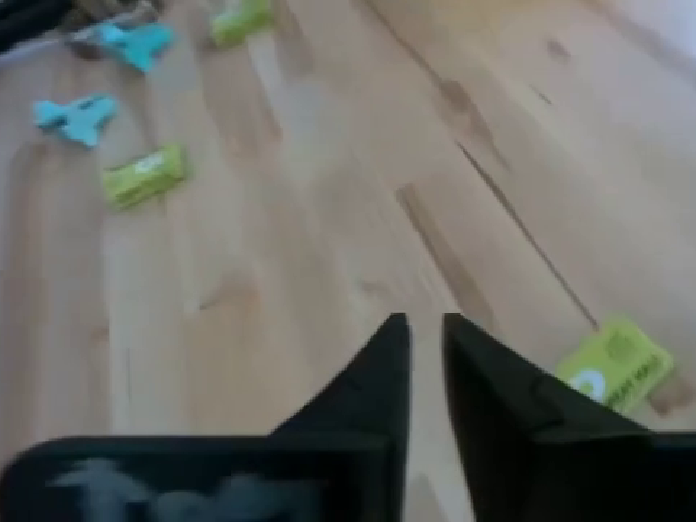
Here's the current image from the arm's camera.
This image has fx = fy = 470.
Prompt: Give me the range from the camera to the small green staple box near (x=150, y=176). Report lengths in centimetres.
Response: 30.2

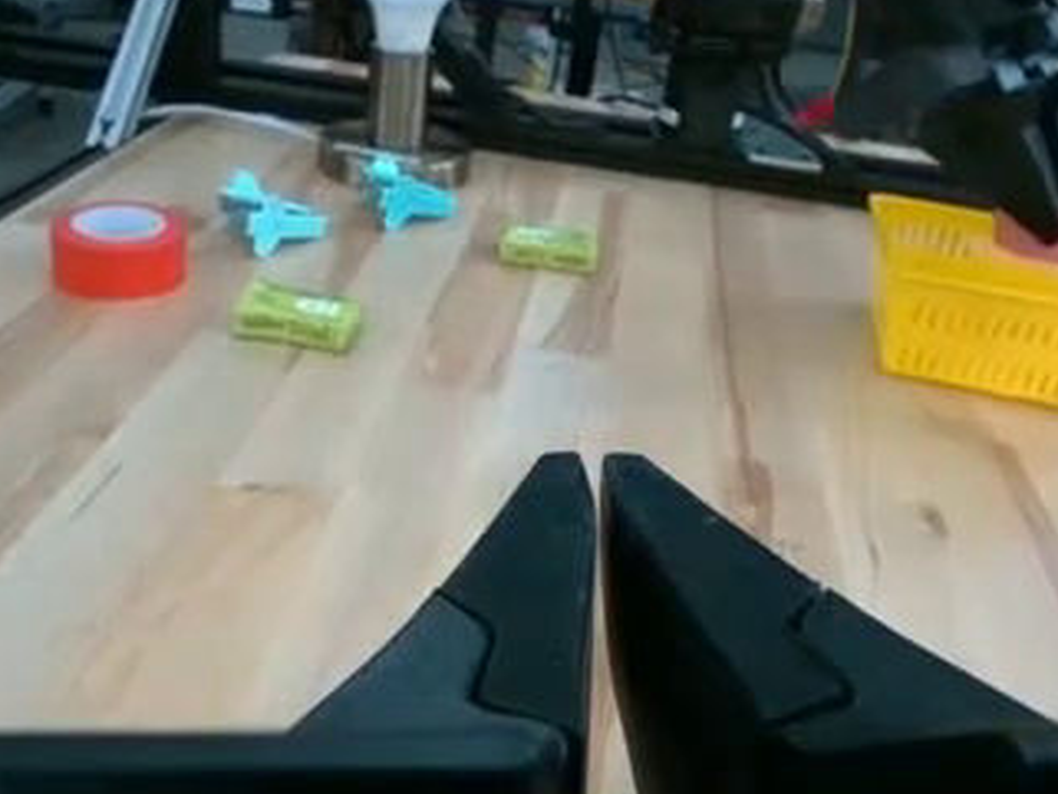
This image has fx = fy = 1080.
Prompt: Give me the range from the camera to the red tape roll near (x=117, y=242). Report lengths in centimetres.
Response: 48.1

